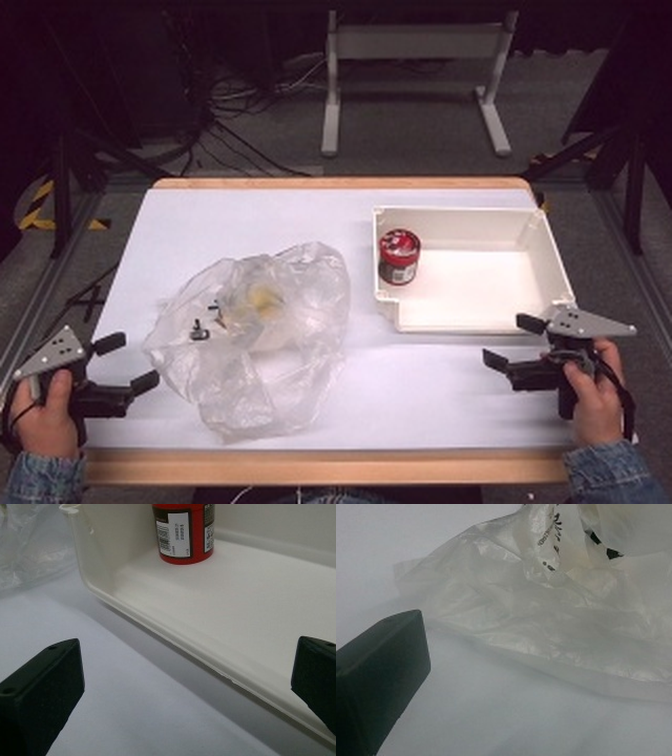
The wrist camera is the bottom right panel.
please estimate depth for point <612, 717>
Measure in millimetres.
~144 millimetres
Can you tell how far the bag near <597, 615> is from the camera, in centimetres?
~17.3 centimetres
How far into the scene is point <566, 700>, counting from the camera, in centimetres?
~15.0 centimetres
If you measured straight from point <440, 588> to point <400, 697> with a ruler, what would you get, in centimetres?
~12.4 centimetres
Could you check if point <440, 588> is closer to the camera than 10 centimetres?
No
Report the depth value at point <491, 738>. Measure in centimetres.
~13.4 centimetres
